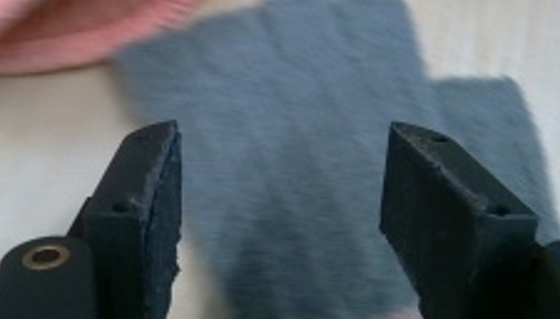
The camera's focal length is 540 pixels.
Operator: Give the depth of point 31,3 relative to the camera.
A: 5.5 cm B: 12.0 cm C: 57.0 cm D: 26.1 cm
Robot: B
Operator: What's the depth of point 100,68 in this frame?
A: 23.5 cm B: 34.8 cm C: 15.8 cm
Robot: C
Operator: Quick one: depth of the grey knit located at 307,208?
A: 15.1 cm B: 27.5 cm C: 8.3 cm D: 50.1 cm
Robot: A
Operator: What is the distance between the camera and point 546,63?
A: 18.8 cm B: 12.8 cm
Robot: A
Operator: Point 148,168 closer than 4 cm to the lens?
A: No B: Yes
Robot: A
